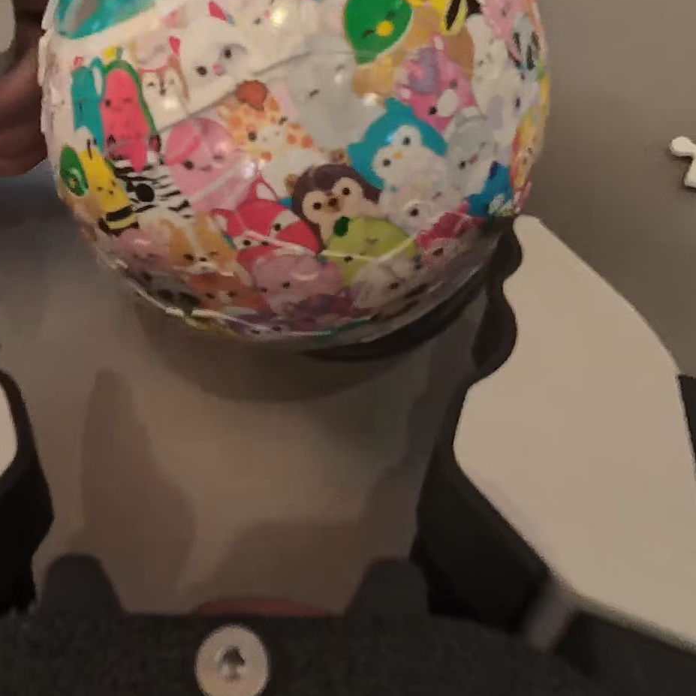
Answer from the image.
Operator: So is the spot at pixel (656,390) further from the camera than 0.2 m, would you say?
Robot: no
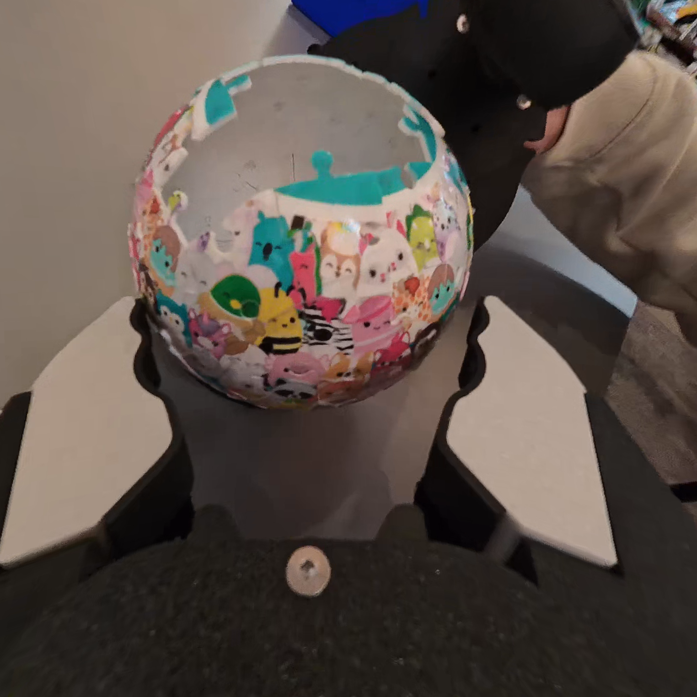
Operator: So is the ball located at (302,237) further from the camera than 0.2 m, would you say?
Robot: no
